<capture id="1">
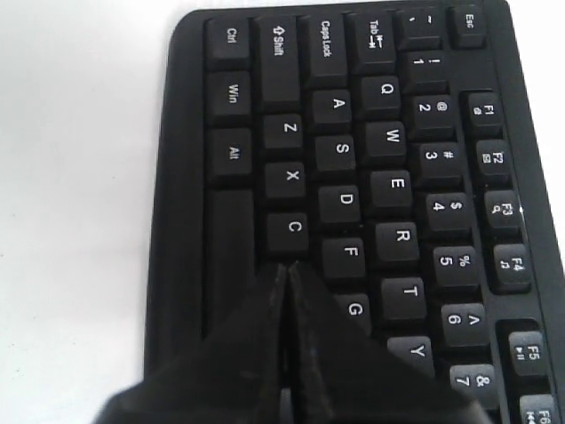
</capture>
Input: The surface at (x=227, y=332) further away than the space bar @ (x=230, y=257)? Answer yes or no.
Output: no
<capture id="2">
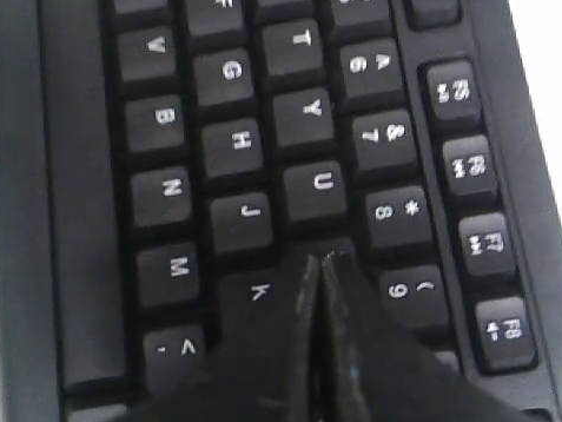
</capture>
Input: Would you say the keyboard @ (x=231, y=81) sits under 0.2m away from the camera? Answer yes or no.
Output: yes
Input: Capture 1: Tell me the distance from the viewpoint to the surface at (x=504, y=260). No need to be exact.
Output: roughly 0.15m
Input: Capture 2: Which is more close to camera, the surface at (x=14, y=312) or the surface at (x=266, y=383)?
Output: the surface at (x=266, y=383)
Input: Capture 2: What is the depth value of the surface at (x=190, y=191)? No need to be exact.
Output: roughly 0.14m
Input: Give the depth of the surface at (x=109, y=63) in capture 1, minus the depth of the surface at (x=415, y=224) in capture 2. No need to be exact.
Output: 0.04m
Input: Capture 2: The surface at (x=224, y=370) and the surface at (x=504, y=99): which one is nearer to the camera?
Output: the surface at (x=224, y=370)
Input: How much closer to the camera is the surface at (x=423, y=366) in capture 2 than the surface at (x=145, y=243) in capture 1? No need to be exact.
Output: 0.09m
